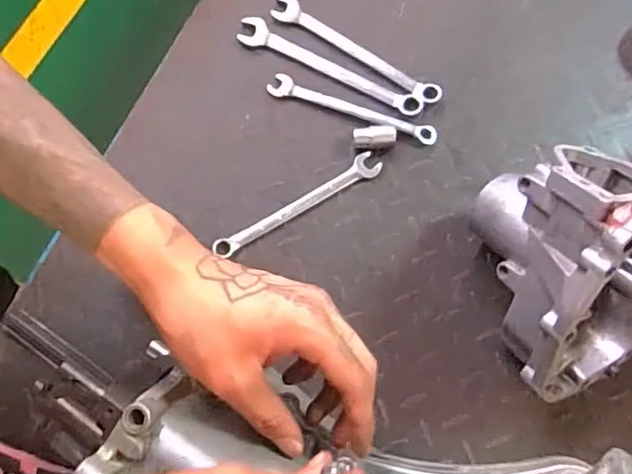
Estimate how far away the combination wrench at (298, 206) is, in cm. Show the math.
Opposite edges: (214, 253), (380, 162)
Physical size parallel to the image plane ≈ 17.5 cm
Apparent size = √((380 − 214)² + (253 − 162)²) = 189 px
Focal length ≈ 590 px
Distance from the camera = focal length × physical size ÷ apparent size = 590 × 17.5 ÷ 189 = 54.6 cm
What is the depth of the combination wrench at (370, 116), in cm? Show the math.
Opposite edges: (267, 84), (437, 138)
Physical size parallel to the image plane ≈ 17.2 cm
Apparent size = √((437 − 267)² + (138 − 84)²) = 178 px
Distance from the camera = focal length × physical size ÷ apparent size = 590 × 17.2 ÷ 178 = 57.0 cm
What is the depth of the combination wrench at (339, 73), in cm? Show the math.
Opposite edges: (242, 24), (424, 104)
Physical size parallel to the image plane ≈ 19.5 cm
Apparent size = √((424 − 242)² + (104 − 24)²) = 199 px
Distance from the camera = focal length × physical size ÷ apparent size = 590 × 19.5 ÷ 199 = 57.8 cm
